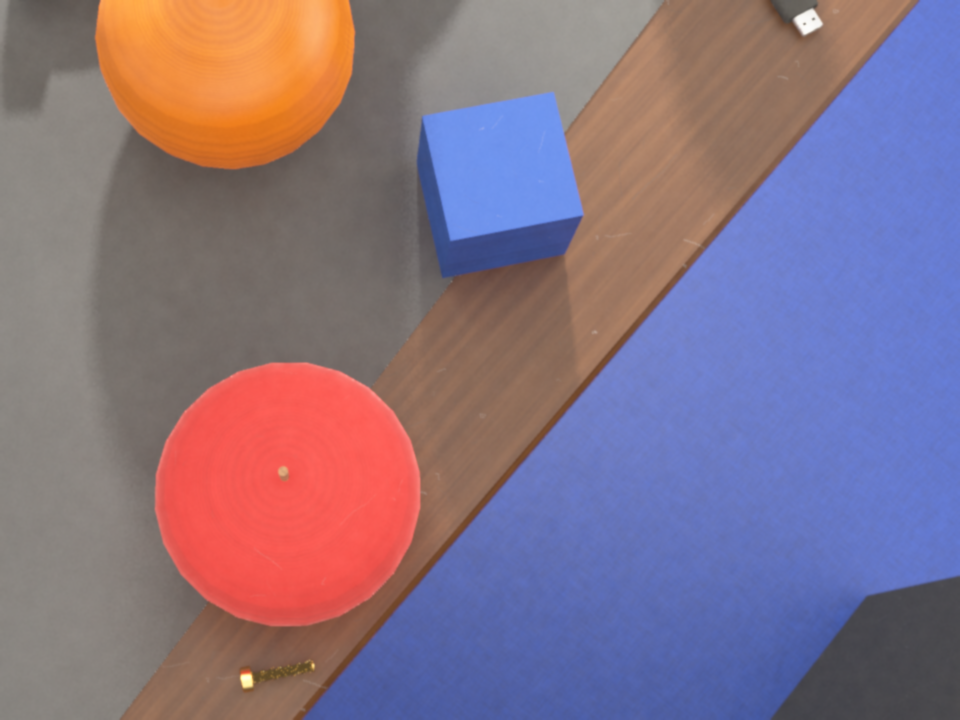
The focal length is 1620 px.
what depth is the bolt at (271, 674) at 48.1 centimeters
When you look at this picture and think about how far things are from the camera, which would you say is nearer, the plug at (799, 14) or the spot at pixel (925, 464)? the plug at (799, 14)
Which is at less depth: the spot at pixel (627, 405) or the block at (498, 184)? the block at (498, 184)
